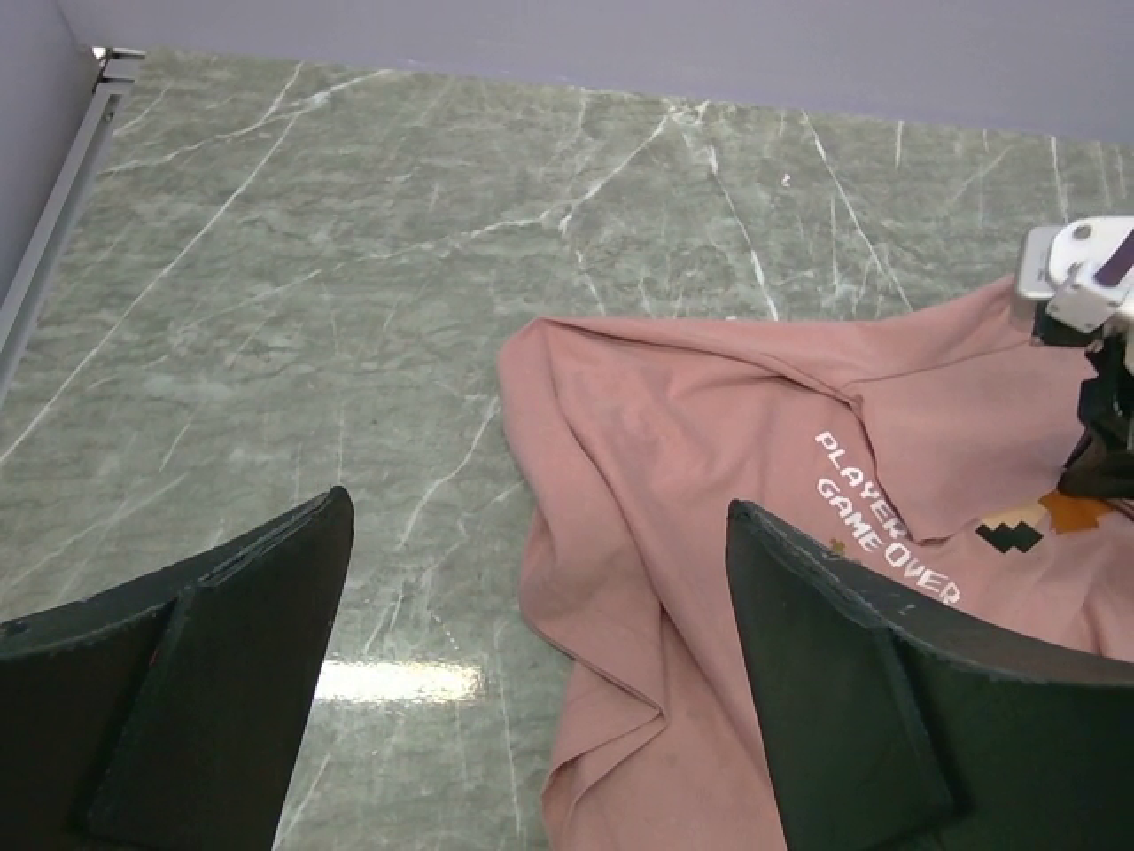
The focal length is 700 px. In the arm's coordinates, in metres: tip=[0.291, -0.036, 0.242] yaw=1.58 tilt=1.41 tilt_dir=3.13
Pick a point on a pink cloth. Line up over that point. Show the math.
Pink cloth: pixel (892, 435)
Going straight down, the gripper lands at: (490, 691)
Error right in the image ≈ 0.249 m
Error up in the image ≈ 0.164 m
Image right, in the arm's axes = (cos(yaw), sin(yaw)) = (cos(1.58), sin(1.58)) = (-0.009, 1.000)
Image up, in the arm's axes = (-sin(yaw), cos(yaw)) = (-1.000, -0.009)
Move = error right × image right + error up × image up = 0.249 × (-0.009, 1.000) + 0.164 × (-1.000, -0.009) = (-0.166, 0.248) m
Target = tip + move = (0.291, -0.036) + (-0.166, 0.248) = (0.125, 0.212) m
Distance to move = √((-0.166)² + 0.248²) = 0.298 m
Lined up to begin with (within 0.02 m)? 0.298 ≥ 0.02, so no
